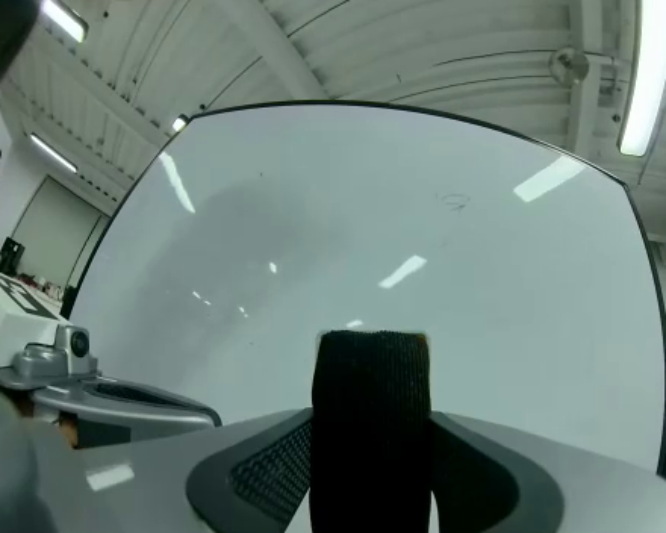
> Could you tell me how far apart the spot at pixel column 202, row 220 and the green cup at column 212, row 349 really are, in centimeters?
not visible
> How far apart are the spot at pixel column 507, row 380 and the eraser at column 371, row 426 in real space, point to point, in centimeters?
21.1
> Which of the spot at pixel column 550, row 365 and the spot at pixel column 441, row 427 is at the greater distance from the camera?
spot at pixel column 550, row 365
